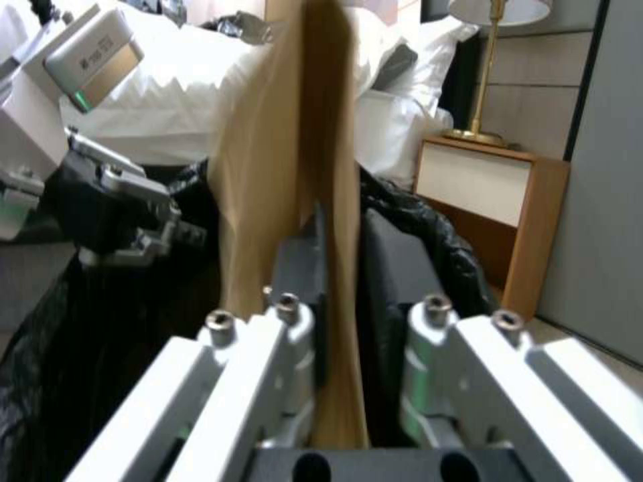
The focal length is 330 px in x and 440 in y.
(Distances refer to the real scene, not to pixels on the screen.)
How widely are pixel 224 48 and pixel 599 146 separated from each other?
1.124 metres

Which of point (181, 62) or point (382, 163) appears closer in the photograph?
point (181, 62)

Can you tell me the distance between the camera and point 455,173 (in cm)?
105.6

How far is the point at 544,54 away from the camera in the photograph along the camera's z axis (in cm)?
108.6

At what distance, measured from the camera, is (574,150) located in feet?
3.441

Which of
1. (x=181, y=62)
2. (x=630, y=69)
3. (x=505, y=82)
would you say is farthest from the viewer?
(x=505, y=82)

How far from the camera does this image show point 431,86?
120.3 centimetres

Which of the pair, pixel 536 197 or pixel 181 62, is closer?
pixel 181 62

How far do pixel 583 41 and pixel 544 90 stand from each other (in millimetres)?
137

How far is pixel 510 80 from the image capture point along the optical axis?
1.173 meters

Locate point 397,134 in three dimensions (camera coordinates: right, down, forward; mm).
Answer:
(255, -262, 1080)

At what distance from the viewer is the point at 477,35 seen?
122.5 centimetres

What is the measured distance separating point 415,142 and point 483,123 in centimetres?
34.2

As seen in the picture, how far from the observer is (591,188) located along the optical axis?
3.354ft

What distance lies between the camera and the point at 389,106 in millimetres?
1063

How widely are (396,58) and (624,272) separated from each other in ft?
2.841

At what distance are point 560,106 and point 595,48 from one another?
144mm

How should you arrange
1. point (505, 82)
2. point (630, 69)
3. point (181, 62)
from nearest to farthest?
1. point (181, 62)
2. point (630, 69)
3. point (505, 82)

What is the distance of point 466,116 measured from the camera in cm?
128.0

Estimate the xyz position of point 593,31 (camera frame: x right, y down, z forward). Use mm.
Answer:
(839, -481, 984)

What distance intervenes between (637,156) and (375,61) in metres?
0.794

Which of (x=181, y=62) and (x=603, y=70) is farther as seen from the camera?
(x=603, y=70)

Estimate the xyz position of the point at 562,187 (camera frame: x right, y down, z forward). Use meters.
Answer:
(0.801, -0.131, 1.061)
